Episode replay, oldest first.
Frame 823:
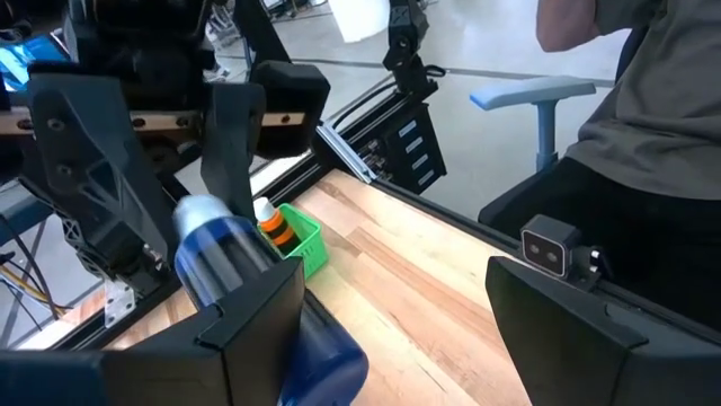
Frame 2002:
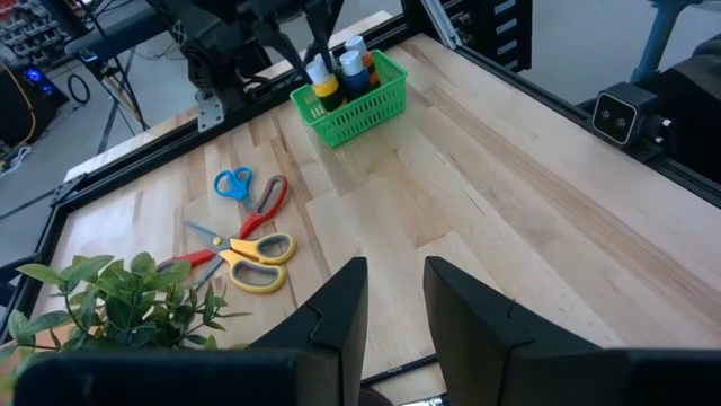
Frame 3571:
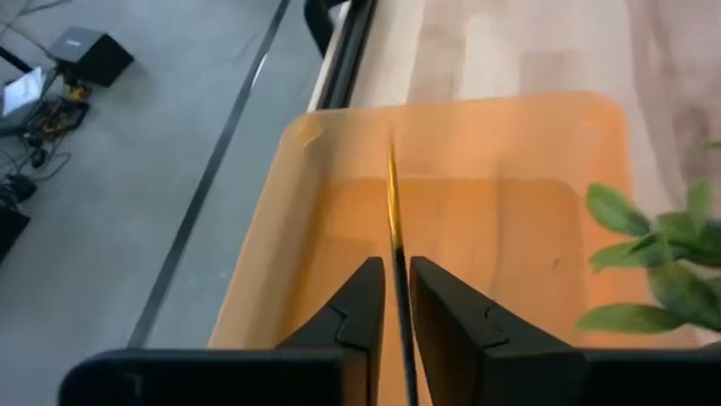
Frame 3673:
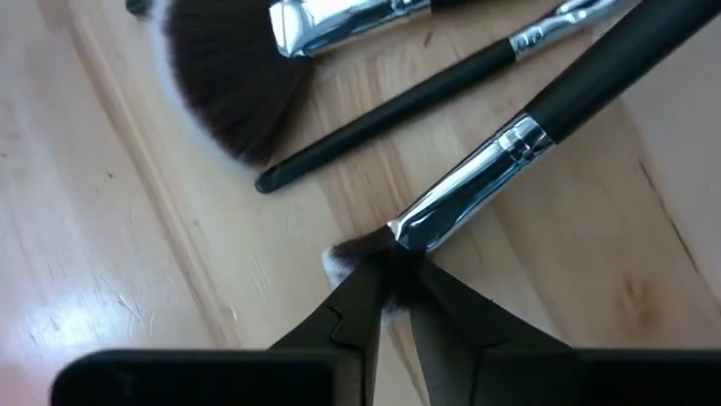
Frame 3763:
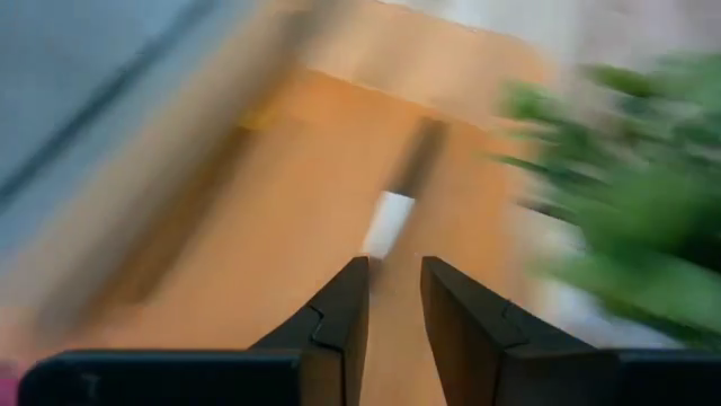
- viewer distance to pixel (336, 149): 25.8 centimetres
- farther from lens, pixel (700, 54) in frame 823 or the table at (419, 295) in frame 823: pixel (700, 54) in frame 823
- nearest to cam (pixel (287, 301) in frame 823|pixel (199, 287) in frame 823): pixel (287, 301) in frame 823
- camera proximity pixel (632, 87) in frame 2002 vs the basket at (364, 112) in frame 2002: pixel (632, 87) in frame 2002
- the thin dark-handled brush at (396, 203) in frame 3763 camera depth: 23.5 centimetres
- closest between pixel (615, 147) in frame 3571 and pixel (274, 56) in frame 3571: pixel (615, 147) in frame 3571
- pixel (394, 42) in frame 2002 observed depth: 67.3 centimetres
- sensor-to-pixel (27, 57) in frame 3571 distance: 275.0 centimetres
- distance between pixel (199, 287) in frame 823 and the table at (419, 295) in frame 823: 31.2 centimetres
